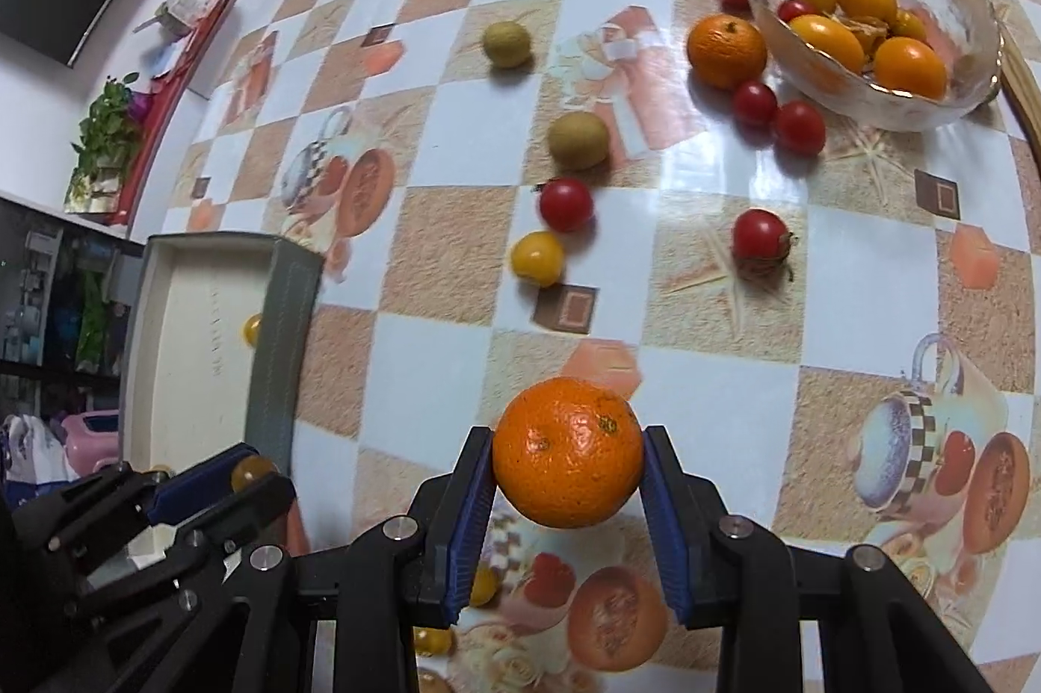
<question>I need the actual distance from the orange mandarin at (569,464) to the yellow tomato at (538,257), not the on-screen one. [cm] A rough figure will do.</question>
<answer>10cm</answer>
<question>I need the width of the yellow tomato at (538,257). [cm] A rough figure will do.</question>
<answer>2cm</answer>
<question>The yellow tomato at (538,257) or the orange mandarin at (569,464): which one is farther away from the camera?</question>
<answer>the yellow tomato</answer>
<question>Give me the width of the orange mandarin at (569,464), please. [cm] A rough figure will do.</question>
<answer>3cm</answer>
